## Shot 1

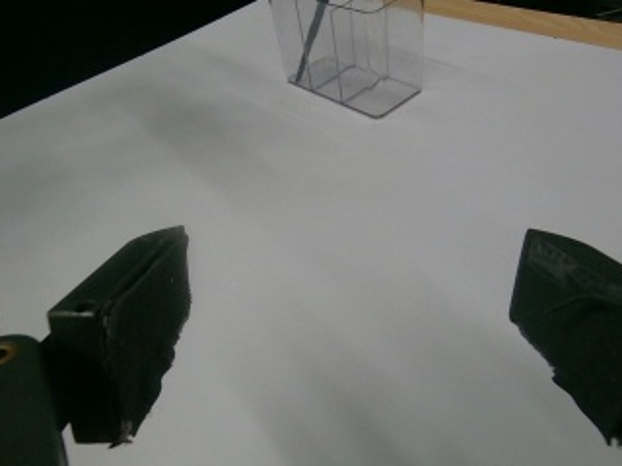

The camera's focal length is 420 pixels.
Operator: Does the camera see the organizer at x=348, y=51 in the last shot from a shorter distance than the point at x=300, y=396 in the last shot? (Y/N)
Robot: N
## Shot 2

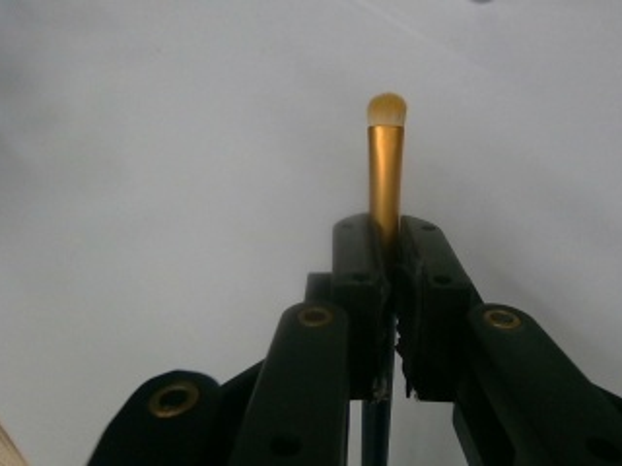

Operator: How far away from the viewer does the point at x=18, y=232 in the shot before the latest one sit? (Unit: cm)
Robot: Close to 33.0 cm.
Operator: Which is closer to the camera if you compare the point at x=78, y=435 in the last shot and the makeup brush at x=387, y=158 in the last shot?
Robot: That's the makeup brush at x=387, y=158 in the last shot.
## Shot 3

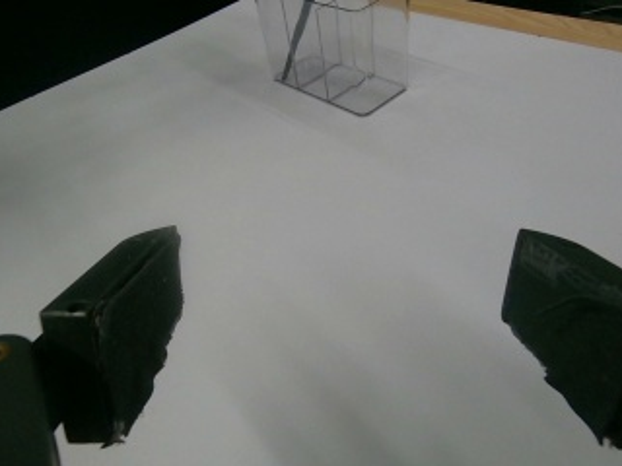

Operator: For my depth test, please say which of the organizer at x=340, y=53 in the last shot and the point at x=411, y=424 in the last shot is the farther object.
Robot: The organizer at x=340, y=53 in the last shot sits farther back.
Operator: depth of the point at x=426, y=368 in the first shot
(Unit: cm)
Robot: Close to 20.2 cm.
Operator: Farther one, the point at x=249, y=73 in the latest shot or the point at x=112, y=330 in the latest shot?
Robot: The point at x=249, y=73 in the latest shot is more distant.
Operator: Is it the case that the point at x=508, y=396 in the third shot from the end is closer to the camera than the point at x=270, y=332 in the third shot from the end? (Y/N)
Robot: Y
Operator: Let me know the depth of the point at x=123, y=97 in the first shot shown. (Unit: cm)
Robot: The point at x=123, y=97 in the first shot shown sits about 46.0 cm away.
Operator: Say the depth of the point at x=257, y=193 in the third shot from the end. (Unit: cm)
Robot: Maybe 31.1 cm.
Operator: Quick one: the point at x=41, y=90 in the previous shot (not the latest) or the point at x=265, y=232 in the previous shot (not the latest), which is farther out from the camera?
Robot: My answer is the point at x=41, y=90 in the previous shot (not the latest).
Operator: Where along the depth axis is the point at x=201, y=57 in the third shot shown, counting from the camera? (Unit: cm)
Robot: That's 48.8 cm.
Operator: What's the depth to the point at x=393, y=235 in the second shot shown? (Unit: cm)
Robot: Roughly 8.5 cm.
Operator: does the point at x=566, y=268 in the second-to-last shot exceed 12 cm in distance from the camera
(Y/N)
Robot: Y
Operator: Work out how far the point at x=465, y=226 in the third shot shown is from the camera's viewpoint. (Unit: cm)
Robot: I'd estimate 25.8 cm.
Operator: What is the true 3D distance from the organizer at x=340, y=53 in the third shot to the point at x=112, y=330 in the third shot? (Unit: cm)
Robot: Around 30.4 cm.
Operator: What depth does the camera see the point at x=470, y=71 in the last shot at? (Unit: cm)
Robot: Estimated at 37.6 cm.
